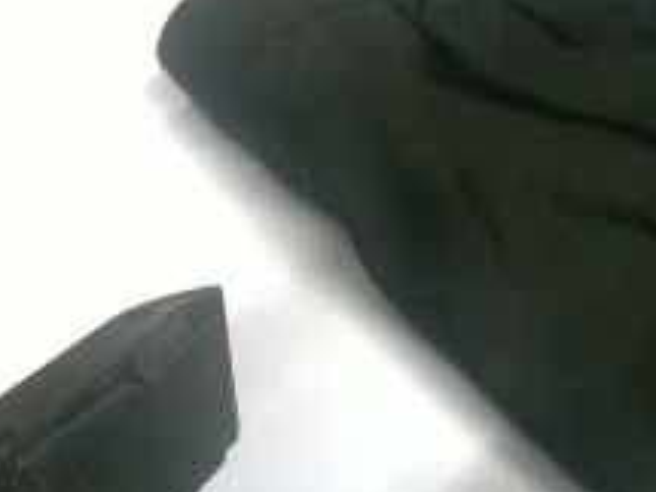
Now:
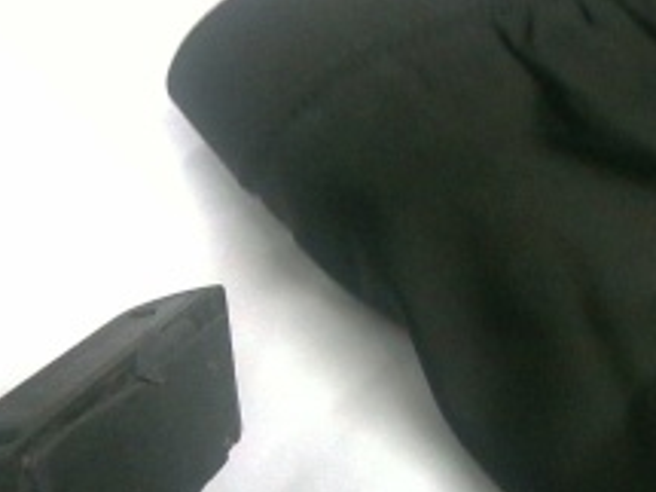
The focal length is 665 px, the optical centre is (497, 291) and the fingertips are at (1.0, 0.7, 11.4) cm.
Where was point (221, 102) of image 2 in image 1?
[194, 63]
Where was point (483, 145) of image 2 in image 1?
[390, 86]
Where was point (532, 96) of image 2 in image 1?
[425, 52]
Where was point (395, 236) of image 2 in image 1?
[327, 149]
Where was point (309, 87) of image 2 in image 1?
[259, 43]
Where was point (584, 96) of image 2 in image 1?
[465, 52]
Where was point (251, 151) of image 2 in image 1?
[219, 94]
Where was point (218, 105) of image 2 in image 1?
[191, 65]
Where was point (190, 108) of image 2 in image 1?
[172, 64]
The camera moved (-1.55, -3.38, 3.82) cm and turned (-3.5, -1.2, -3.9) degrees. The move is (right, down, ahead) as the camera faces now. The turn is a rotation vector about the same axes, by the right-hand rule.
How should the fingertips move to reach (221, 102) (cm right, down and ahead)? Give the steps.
Same point in image 1: (194, 63)
Lens distortion: small
With the camera's turn undone = (194, 63) rotated by (3.5, 1.2, 3.9) degrees = (221, -1)
Parallax in y = -1 − 102 = -103 px
Pixels from centre = -1 − 291 = -292 px
Depth = (focal length × move down − pixels from centre × move ahead) ÷ parallax = (665 × (-3.38) − (-292) × 3.82) ÷ (-103) = (-2247.7 − (-1115.44)) ÷ (-103) = -1132.26 ÷ (-103) = 11.0 cm
Right of the camera = (x − centre x) × depth ÷ focal length = (221 − 497) × 11.0 ÷ 665 = -4.6 cm
Down from the camera = (y − centre y) × depth ÷ focal length = (102 − 291) × 11.0 ÷ 665 = -3.1 cm
From the fingertips = (right, down, depth) − fingertips = (-4.6, -3.1, 11.0) − (1.0, 0.7, 11.4) = (-5.6, -3.8, -0.4) cm
Between the fingers? no
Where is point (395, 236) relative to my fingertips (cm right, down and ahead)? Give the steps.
Same point in image 1: (327, 149)
Lens distortion: small
With the camera's turn undone = (327, 149) rotated by (3.5, 1.2, 3.9) degrees = (351, 96)
Parallax in y = 96 − 236 = -140 px
Pixels from centre = 96 − 291 = -195 px
Depth = (focal length × move down − pixels from centre × move ahead) ÷ parallax = (665 × (-3.38) − (-195) × 3.82) ÷ (-140) = (-2247.7 − (-744.9)) ÷ (-140) = -1502.8 ÷ (-140) = 10.7 cm
Right of the camera = (x − centre x) × depth ÷ focal length = (395 − 497) × 10.7 ÷ 665 = -1.6 cm
Down from the camera = (y − centre y) × depth ÷ focal length = (236 − 291) × 10.7 ÷ 665 = -0.9 cm
From the fingertips = (right, down, depth) − fingertips = (-1.6, -0.9, 10.7) − (1.0, 0.7, 11.4) = (-2.6, -1.6, -0.7) cm
Between the fingers? maybe
